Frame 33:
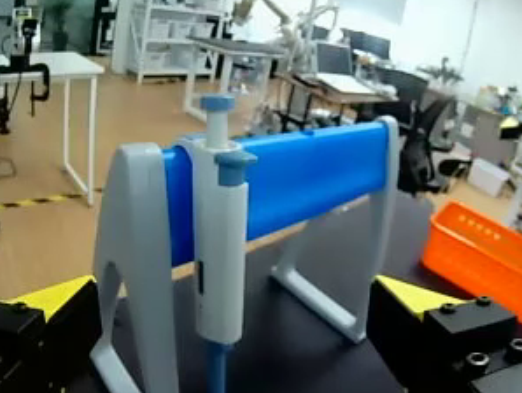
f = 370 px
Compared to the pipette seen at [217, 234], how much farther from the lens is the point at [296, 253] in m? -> Around 0.317 m, I think.
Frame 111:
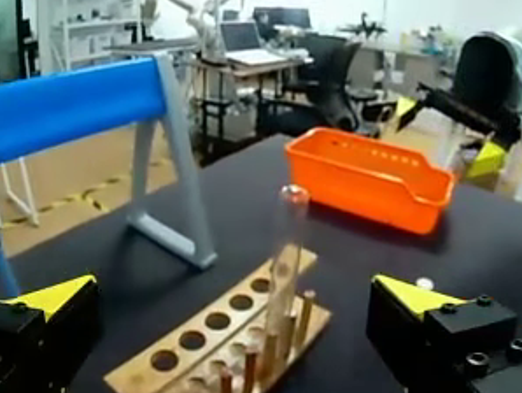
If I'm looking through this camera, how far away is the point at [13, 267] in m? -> Roughly 0.437 m.
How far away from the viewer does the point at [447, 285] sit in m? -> Approximately 0.466 m.
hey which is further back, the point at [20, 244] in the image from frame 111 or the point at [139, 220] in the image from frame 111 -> The point at [20, 244] in the image from frame 111 is farther.
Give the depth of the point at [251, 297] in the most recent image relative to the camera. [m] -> It's about 0.331 m away.
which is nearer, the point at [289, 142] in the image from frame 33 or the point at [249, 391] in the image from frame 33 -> Pretty sure it's the point at [289, 142] in the image from frame 33.
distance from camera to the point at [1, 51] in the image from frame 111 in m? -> Roughly 4.286 m from the viewpoint.
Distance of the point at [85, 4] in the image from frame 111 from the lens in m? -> 3.837 m, roughly.
